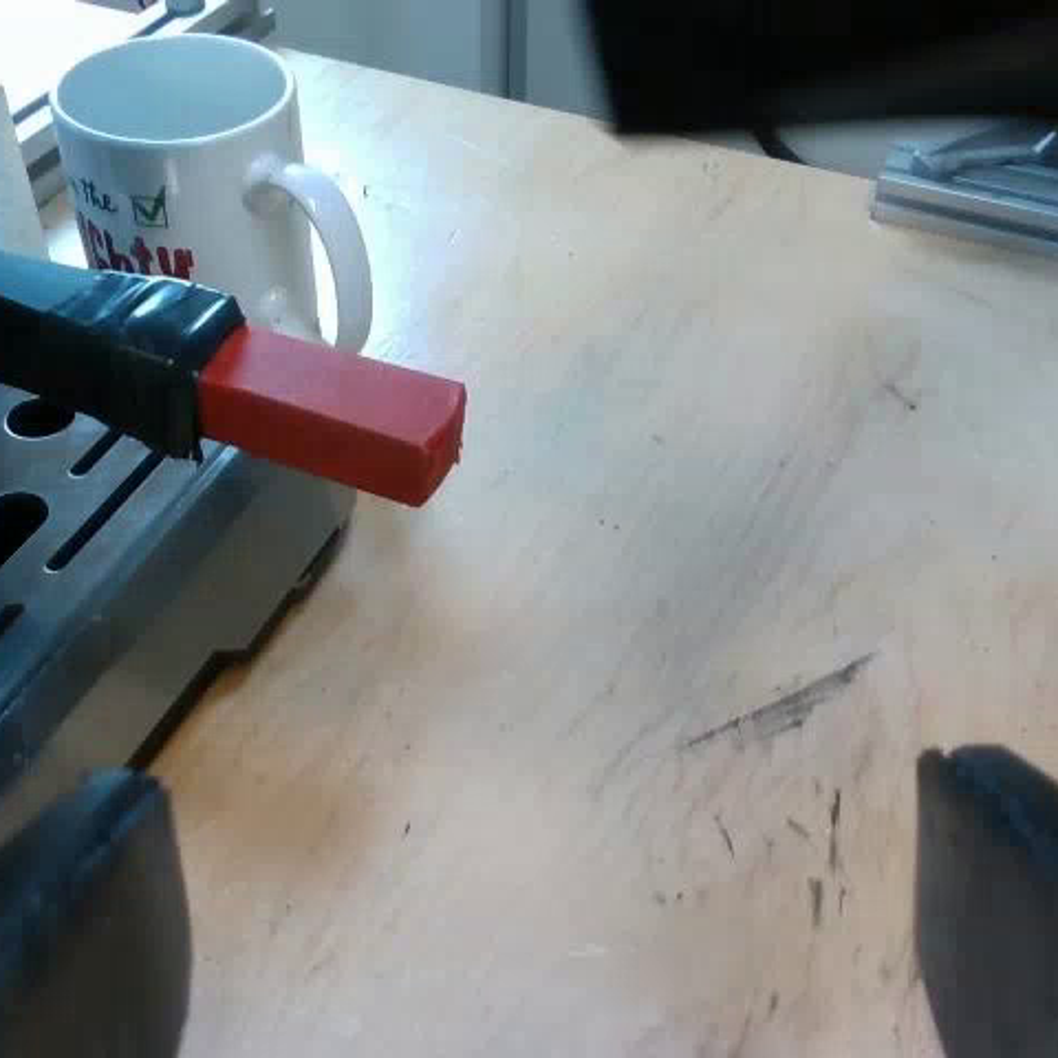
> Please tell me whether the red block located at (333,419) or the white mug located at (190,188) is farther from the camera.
the white mug
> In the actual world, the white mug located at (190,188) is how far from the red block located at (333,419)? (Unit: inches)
9.0 inches
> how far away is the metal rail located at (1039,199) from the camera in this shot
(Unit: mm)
562 millimetres
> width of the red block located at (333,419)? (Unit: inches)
0.9 inches
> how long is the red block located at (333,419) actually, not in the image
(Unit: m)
0.049 metres
